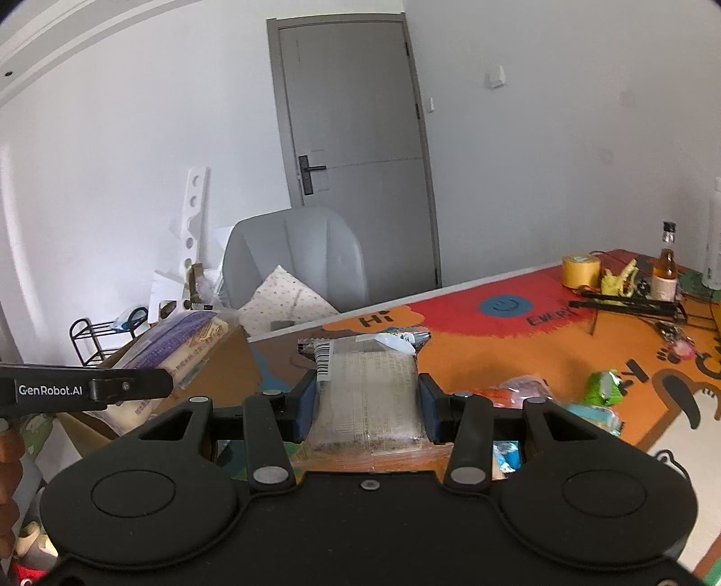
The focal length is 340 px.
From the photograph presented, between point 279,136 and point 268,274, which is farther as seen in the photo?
point 279,136

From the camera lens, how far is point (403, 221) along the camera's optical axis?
2.05 meters

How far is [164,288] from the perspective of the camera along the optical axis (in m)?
1.52

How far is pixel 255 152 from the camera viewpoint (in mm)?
1700

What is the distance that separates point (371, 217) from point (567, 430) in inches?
78.19

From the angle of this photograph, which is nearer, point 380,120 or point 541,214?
point 541,214

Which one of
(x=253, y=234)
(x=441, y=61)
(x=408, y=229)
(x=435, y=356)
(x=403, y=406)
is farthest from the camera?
(x=408, y=229)

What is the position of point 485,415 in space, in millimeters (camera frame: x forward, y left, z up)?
(82, -30, -31)

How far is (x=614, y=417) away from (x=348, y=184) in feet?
6.11

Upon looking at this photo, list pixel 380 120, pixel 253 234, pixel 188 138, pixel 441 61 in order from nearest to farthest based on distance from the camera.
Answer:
pixel 253 234 < pixel 441 61 < pixel 188 138 < pixel 380 120

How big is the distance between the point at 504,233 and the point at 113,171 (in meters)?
2.19

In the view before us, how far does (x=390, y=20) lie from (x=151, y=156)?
1.68m

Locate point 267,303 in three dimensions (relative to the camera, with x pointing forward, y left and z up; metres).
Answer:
(1.035, 0.326, -0.018)

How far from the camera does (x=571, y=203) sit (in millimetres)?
964

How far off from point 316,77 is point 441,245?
129.4 cm

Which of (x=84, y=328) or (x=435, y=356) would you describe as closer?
(x=435, y=356)

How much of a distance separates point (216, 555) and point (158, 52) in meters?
2.35

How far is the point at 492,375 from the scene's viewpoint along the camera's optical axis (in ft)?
1.21

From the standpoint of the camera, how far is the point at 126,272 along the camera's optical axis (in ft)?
5.51

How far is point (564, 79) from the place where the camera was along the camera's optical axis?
786mm

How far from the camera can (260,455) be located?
62 mm

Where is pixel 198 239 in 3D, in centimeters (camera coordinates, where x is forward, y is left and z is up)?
(169.1, 95.7, 32.4)

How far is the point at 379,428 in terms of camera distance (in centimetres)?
11.0
